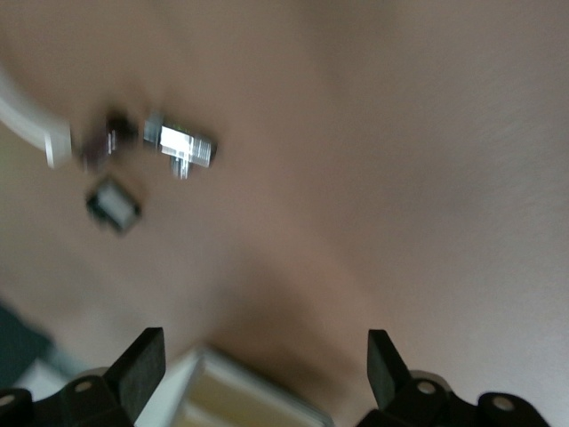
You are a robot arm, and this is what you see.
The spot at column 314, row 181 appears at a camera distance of 29 cm.
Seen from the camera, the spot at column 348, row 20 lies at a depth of 20 cm.
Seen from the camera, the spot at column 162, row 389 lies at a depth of 56 cm.
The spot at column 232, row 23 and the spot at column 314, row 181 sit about 13 cm from each other.
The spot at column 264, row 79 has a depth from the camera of 24 cm.
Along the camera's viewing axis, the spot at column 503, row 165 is 23 cm out.
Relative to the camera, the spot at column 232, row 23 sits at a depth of 23 cm.
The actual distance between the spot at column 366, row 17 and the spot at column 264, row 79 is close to 8 cm.
